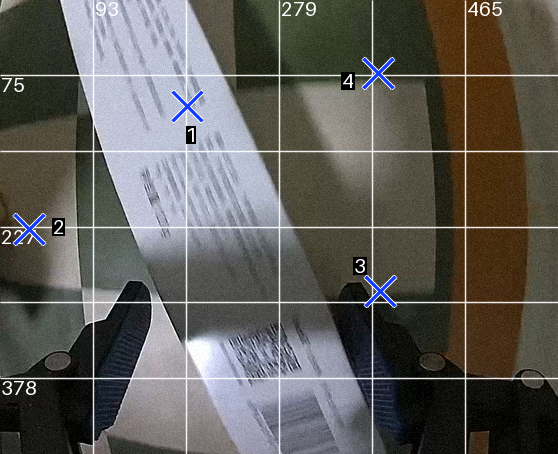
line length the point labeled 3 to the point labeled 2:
0.18m
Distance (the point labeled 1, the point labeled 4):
0.08m
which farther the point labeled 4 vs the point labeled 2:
The point labeled 2
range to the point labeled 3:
0.15m
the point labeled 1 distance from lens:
0.11m
